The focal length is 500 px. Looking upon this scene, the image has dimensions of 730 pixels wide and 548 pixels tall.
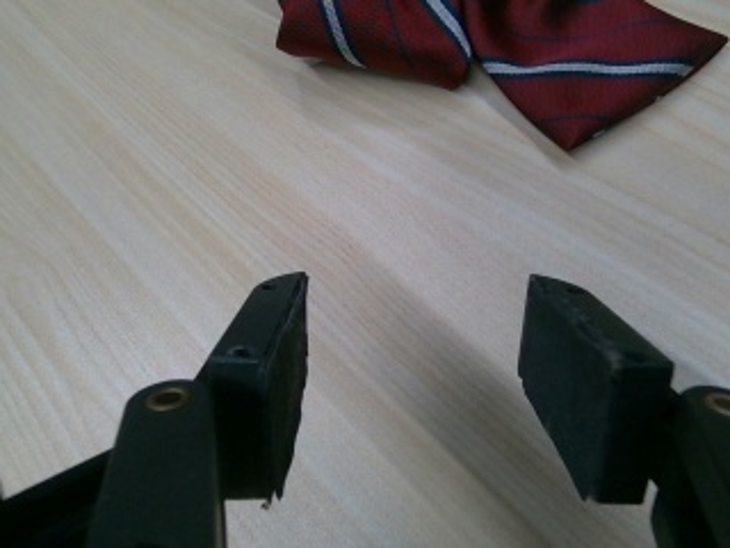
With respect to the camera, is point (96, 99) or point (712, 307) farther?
point (96, 99)

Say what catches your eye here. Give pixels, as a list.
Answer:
- red striped bow tie (500, 39)

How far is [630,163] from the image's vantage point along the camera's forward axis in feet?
0.493

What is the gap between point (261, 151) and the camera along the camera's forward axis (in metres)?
0.180

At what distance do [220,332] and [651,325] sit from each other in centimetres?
12.6

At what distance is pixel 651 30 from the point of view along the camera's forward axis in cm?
15.6

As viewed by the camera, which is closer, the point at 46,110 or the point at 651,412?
the point at 651,412

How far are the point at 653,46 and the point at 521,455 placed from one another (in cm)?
13.0

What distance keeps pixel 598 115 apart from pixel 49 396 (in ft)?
0.644

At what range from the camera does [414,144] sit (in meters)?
0.168

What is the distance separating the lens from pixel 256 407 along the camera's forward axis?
0.070m

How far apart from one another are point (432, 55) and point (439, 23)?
0.42 inches

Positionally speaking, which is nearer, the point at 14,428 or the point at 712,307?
the point at 712,307

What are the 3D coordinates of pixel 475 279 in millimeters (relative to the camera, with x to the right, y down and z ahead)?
(33, 2, 148)

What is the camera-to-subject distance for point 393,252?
0.156 metres

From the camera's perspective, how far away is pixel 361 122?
0.176 meters

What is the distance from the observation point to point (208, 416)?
0.064m

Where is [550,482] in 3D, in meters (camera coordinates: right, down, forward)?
(0.047, 0.053, 0.125)
